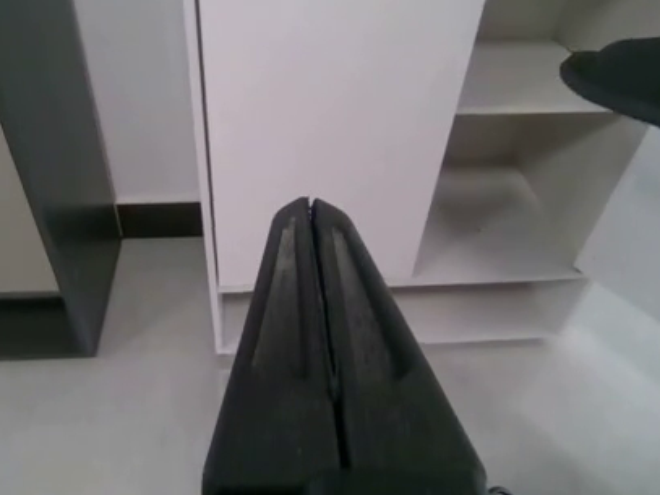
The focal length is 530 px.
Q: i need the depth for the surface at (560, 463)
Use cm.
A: 63.4
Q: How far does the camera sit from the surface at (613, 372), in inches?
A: 29.0
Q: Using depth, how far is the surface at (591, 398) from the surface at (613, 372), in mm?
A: 60
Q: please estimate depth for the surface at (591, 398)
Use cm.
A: 70.3
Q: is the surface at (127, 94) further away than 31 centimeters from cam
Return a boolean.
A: true
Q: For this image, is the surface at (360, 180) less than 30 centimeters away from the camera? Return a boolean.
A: false
